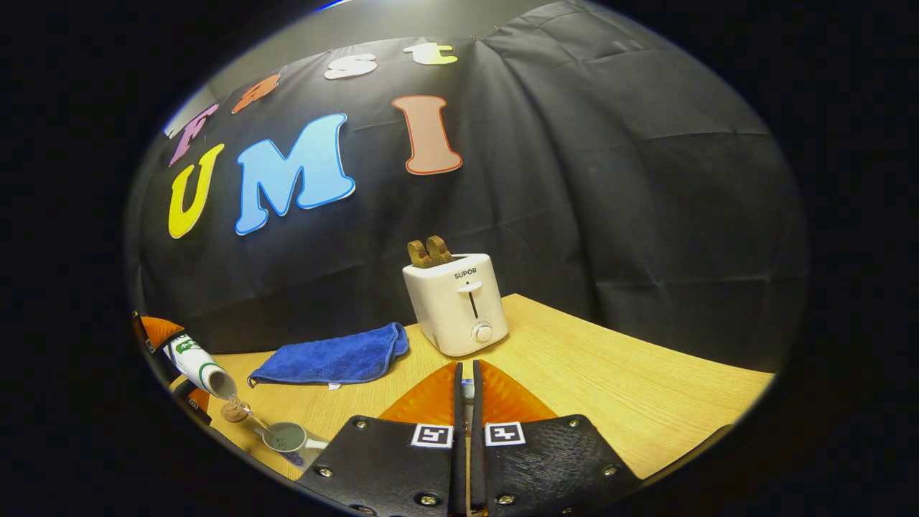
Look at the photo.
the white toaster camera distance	0.315 metres
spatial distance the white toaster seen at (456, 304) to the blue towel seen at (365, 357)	0.189 metres
